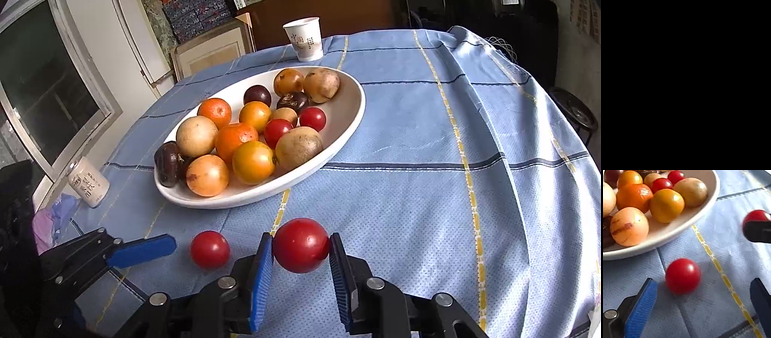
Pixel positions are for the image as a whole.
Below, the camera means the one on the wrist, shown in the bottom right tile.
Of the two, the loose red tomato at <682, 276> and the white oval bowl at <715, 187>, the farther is the white oval bowl.
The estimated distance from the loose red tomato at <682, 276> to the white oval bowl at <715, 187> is 11.9 centimetres.
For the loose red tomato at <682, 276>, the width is 3.0 centimetres.
